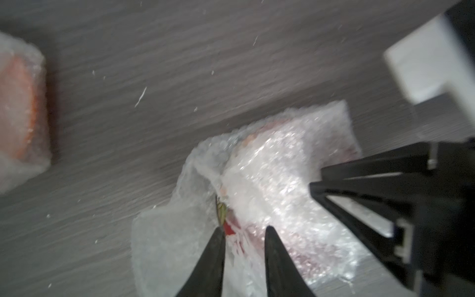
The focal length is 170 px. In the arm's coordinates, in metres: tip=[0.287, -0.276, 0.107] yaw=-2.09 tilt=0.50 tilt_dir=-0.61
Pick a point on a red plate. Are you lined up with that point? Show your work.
Red plate: pixel (229, 229)
Where the gripper would land: (236, 205)
Error right in the picture ~ -0.006 m
Error up in the picture ~ -0.021 m
Picture right, in the arm's axes = (cos(yaw), sin(yaw)) = (cos(-2.09), sin(-2.09)) = (-0.496, -0.868)
Picture up, in the arm's axes = (-sin(yaw), cos(yaw)) = (0.868, -0.496)
Move = error right * picture right + error up * picture up = -0.006 * (-0.496, -0.868) + (-0.021) * (0.868, -0.496) = (-0.015, 0.016) m
Goal = tip + move = (0.287, -0.276) + (-0.015, 0.016) = (0.272, -0.260) m
Length of the move = sqrt((-0.015)**2 + 0.016**2) = 0.022 m
Lined up (within 0.02 m)? 0.022 >= 0.02, so no
